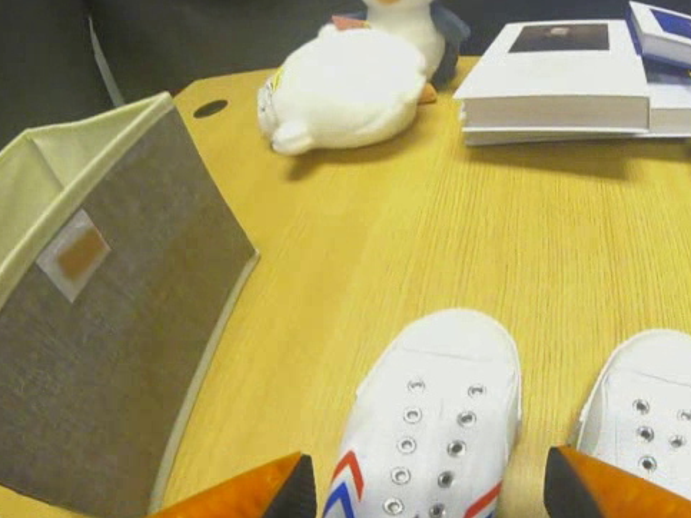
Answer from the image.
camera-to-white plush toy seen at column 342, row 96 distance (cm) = 42.0
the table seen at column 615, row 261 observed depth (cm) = 30.1
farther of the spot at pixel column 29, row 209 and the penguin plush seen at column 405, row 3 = penguin plush seen at column 405, row 3
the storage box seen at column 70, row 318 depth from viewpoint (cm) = 21.6
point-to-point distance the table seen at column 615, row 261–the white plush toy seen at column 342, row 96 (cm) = 29.3
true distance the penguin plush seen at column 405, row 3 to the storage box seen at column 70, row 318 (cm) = 47.1
